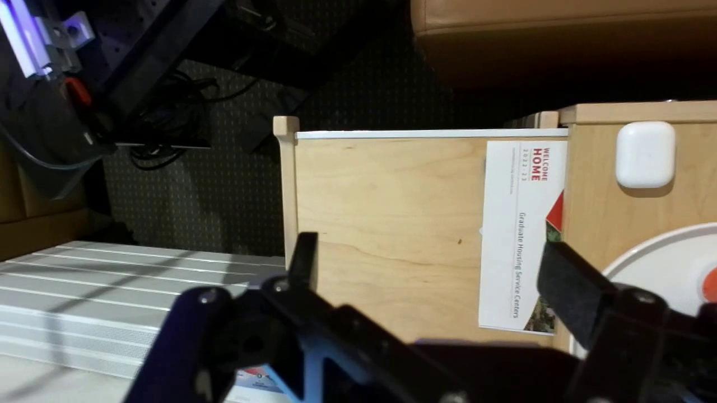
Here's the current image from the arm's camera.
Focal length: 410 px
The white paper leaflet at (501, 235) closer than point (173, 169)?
yes
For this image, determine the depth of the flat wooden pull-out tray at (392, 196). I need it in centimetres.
49.6 centimetres from the camera.
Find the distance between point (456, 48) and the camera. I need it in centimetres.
Point (456, 48) sits about 51.0 centimetres away.
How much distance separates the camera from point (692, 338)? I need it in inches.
Around 4.4 inches.
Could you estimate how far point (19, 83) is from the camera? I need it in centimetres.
It's about 53.6 centimetres away.
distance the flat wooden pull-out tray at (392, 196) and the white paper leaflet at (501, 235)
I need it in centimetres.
About 13.3 centimetres.
